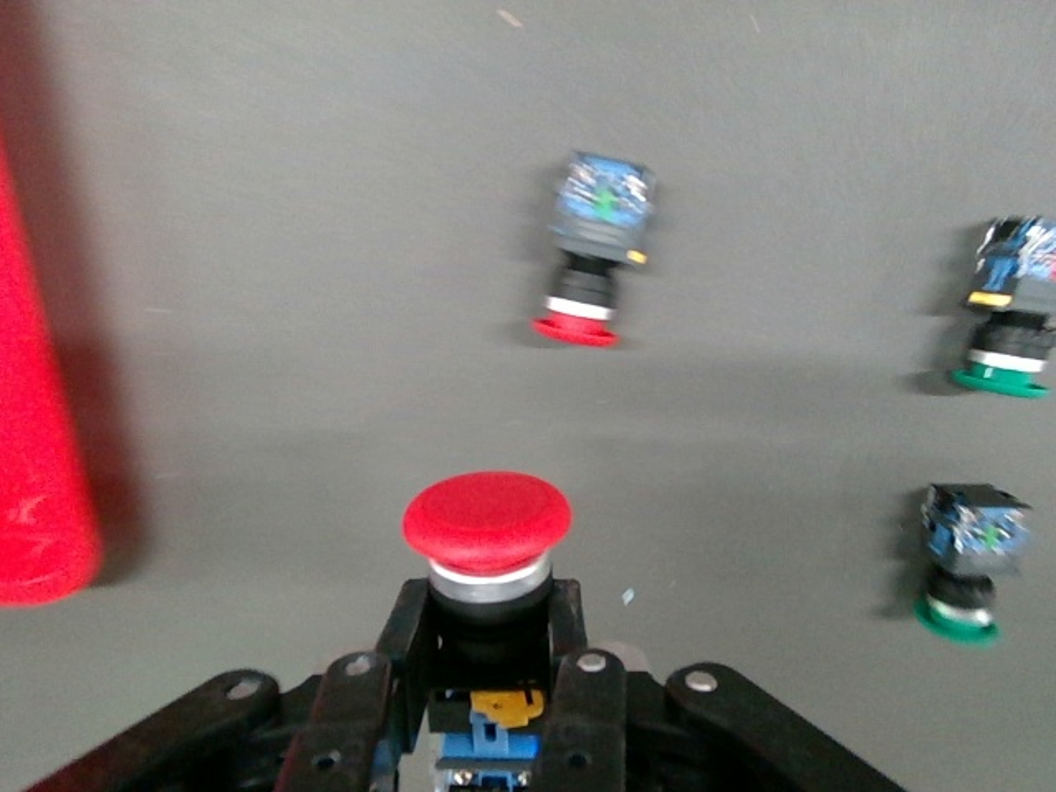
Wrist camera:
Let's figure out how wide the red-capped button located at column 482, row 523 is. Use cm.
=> 3.6 centimeters
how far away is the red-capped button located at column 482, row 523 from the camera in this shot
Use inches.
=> 5.4 inches
